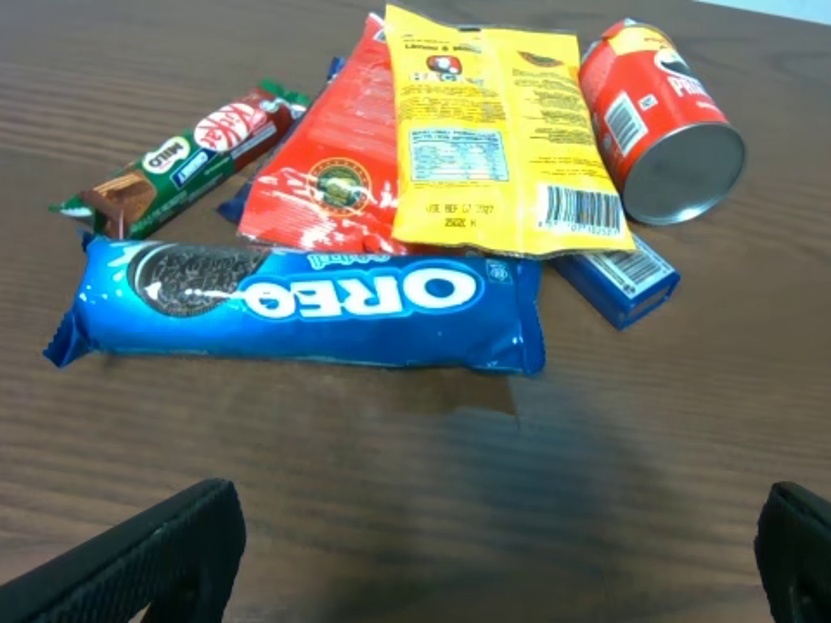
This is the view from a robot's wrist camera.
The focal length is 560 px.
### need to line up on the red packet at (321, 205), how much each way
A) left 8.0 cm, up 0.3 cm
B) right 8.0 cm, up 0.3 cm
A

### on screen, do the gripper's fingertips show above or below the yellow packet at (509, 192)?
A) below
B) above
A

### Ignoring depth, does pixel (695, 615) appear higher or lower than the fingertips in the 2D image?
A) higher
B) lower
B

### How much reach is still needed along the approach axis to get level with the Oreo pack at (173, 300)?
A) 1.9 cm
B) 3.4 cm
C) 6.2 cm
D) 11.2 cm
D

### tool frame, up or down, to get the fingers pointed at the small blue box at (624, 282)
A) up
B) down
B

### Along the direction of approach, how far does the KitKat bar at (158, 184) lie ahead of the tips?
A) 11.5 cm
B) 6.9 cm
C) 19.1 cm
C

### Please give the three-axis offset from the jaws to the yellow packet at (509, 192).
right 0.6 cm, up 1.1 cm, forward 17.1 cm

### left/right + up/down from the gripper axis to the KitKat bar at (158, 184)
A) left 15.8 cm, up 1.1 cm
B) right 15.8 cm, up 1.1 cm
A

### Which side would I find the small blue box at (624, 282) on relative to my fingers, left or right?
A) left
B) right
B

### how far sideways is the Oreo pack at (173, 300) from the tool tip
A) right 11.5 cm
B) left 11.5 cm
B

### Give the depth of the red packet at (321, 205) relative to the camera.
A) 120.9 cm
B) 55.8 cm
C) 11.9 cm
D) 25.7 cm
D

